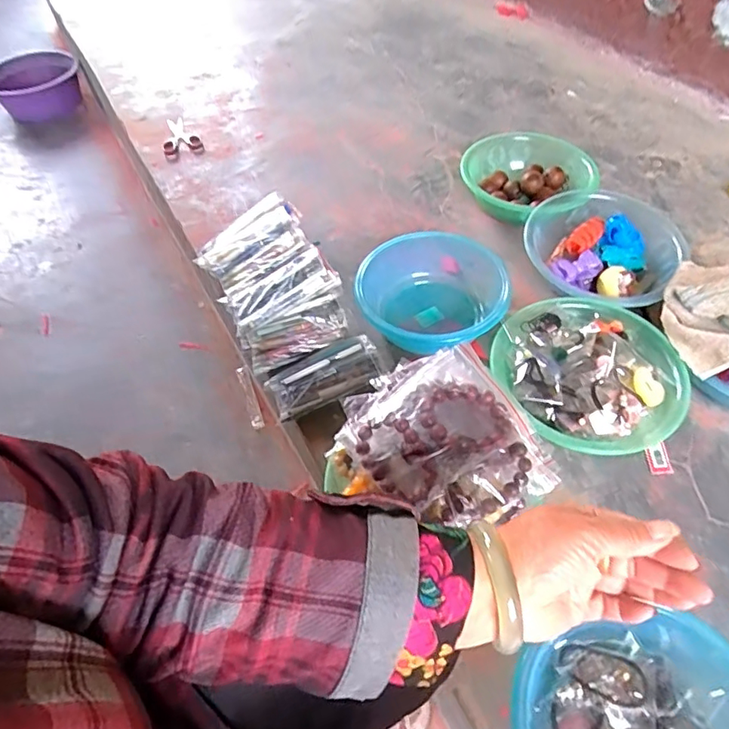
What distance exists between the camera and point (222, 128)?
1.202 meters

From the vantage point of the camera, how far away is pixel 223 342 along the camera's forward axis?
108.4 centimetres

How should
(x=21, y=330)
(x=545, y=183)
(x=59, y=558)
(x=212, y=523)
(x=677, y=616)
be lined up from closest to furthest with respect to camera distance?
(x=59, y=558)
(x=212, y=523)
(x=677, y=616)
(x=545, y=183)
(x=21, y=330)

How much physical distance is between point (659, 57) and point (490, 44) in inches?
15.89

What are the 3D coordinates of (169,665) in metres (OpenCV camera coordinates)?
(-0.103, 0.159, 0.273)

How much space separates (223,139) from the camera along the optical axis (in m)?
1.180

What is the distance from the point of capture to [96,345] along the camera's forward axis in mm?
1146

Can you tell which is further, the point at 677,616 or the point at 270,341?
the point at 270,341

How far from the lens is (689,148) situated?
106.5 centimetres

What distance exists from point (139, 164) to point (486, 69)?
0.892 metres

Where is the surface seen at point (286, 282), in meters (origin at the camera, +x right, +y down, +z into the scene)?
(-0.113, -0.118, 0.746)

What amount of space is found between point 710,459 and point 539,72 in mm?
1032

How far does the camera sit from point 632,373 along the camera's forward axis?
2.109 feet

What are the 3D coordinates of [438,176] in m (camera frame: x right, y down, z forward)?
(0.146, -0.370, 1.019)

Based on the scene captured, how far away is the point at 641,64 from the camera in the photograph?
1.261 meters

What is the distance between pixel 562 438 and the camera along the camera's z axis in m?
0.623

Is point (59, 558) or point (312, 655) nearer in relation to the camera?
point (59, 558)

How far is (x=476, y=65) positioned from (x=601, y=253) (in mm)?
698

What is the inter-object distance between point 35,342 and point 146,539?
1116 millimetres

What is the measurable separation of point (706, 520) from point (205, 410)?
831mm

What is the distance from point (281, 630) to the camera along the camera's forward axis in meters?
0.274

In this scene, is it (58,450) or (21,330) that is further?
(21,330)

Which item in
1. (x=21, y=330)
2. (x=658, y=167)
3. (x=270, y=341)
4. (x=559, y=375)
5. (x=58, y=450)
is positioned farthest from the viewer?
(x=21, y=330)
